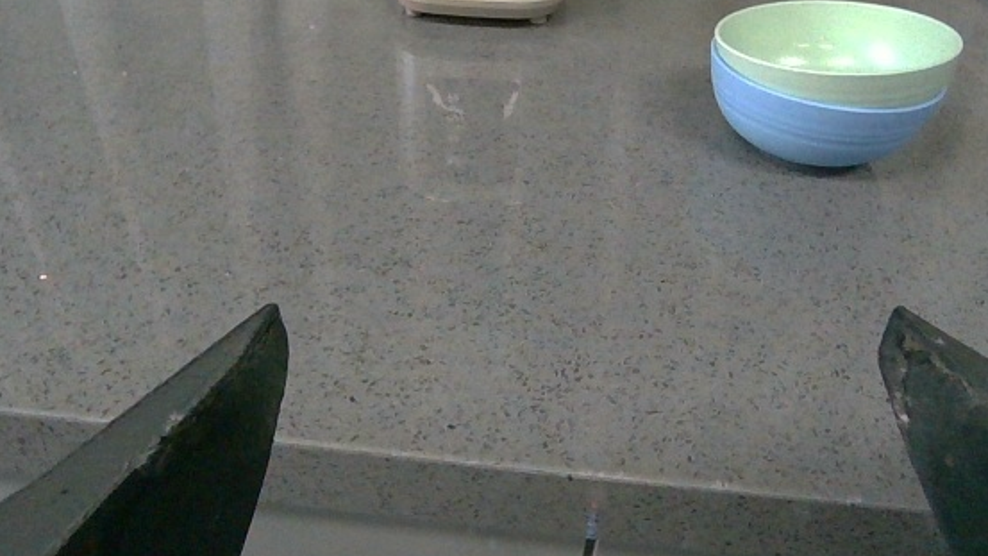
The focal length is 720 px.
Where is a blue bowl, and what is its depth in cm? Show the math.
Pixel: (790, 127)
Edge pixels: (716, 96), (914, 136)
Size in pixels = sqrt((914 - 716)^2 + (136 - 96)^2) = 202 px
Physical size: about 11.1 cm
Depth = focal length * physical size / size in pixels = 720 * 11.1 / 202 = 39.6 cm
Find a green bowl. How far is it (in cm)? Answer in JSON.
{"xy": [845, 54], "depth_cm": 46.2}
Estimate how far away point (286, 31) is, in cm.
59.2
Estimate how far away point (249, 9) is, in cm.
63.1
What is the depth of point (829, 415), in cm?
27.2
